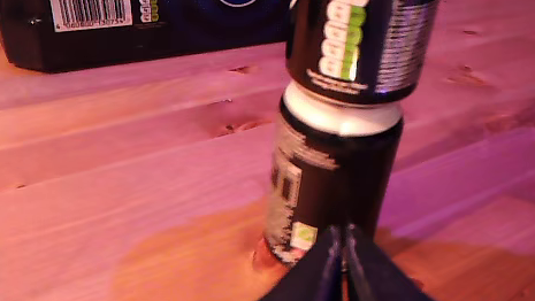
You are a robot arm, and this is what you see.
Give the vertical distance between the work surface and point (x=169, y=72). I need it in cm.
It's 0.0 cm up.
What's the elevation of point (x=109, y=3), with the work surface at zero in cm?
Its height is 5.7 cm.
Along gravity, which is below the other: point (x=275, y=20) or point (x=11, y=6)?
It's point (x=275, y=20).
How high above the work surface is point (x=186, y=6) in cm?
Its height is 4.8 cm.
